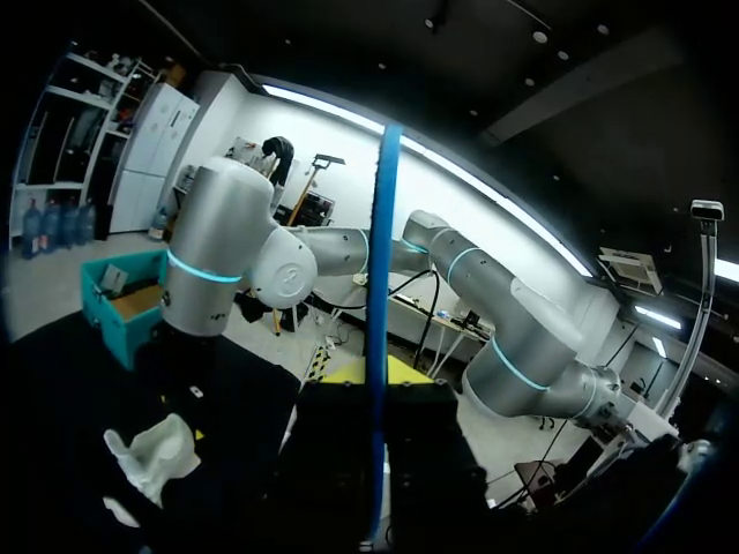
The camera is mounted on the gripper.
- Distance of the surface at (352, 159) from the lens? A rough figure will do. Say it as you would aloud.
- Two hundred ninety-seven centimetres.
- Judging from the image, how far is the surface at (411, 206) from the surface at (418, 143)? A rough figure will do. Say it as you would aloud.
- Eighty-four centimetres.
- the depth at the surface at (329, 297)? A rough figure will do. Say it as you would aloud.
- Three hundred twenty-six centimetres.
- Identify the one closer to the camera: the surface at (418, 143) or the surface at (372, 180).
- The surface at (418, 143).
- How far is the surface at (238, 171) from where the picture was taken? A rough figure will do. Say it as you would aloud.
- Twenty centimetres.
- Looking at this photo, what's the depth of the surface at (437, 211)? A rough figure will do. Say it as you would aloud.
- Three hundred ten centimetres.
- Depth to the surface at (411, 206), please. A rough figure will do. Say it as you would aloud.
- Three hundred seven centimetres.
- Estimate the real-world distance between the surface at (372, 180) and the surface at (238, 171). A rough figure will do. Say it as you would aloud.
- Three hundred two centimetres.
